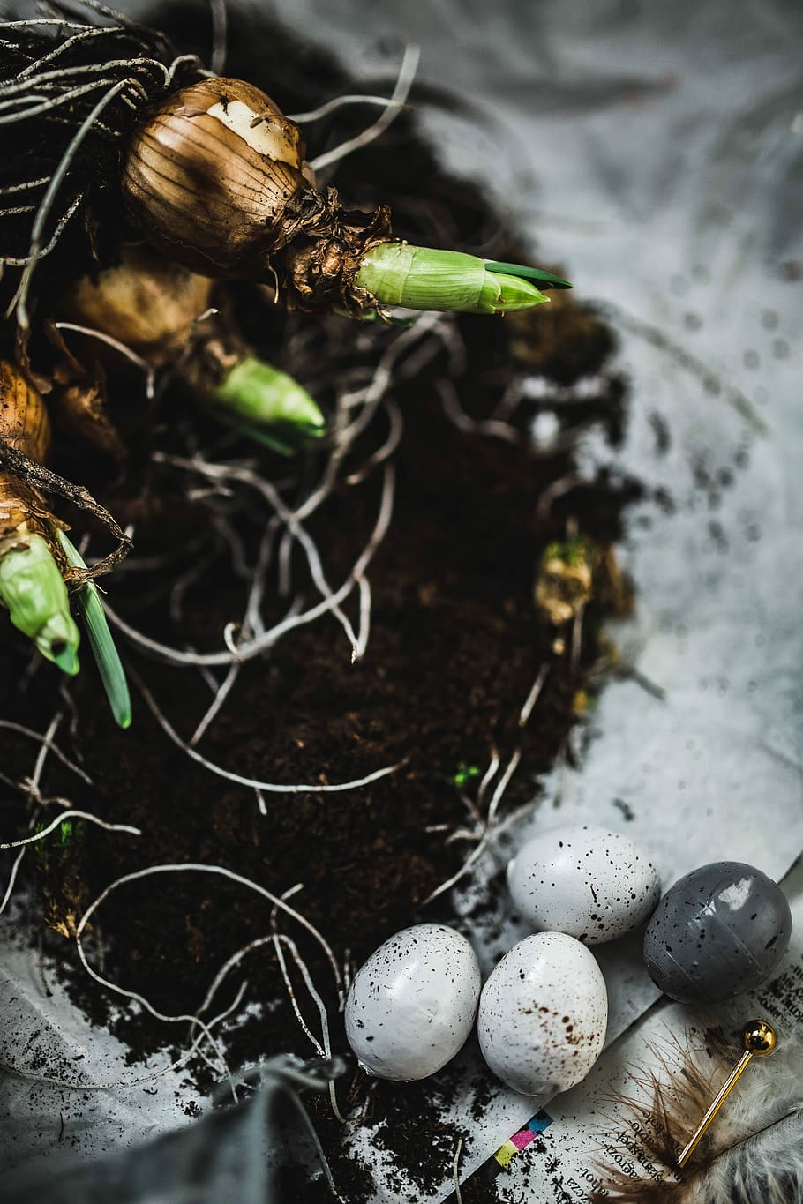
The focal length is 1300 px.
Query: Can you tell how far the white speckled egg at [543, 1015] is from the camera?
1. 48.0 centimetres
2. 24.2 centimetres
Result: 2.
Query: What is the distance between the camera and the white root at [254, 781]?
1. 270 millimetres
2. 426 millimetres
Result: 1.
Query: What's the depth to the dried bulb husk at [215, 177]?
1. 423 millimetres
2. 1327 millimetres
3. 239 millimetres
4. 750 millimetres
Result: 3.
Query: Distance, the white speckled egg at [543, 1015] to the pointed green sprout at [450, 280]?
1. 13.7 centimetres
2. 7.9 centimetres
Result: 1.
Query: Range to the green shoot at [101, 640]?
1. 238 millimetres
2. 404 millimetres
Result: 1.
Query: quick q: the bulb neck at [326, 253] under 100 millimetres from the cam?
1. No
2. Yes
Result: 1.
